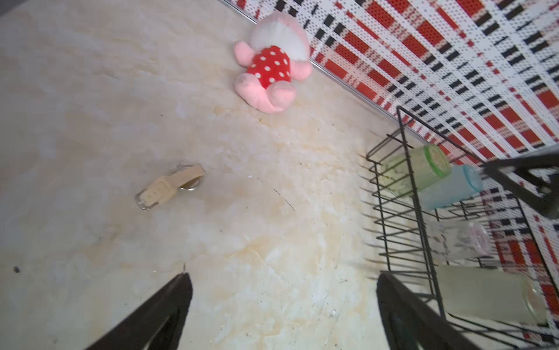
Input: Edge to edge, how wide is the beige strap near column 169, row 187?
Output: 2.3 cm
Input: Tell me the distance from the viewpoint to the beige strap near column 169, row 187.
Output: 21.2 cm
